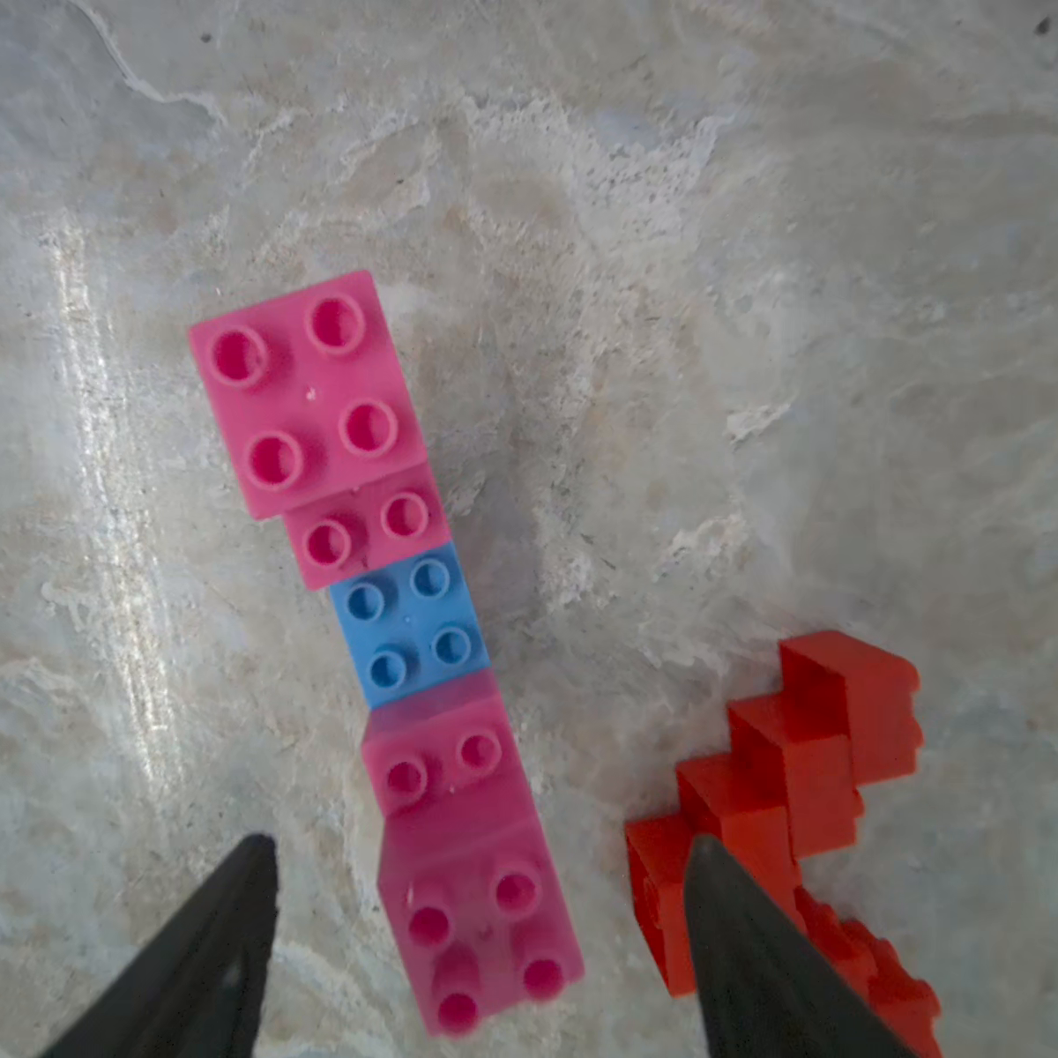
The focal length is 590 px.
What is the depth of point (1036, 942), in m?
0.215
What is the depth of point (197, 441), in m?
0.172
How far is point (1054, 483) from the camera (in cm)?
19.6
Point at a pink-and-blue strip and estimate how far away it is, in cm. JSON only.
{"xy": [408, 633], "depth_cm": 14.5}
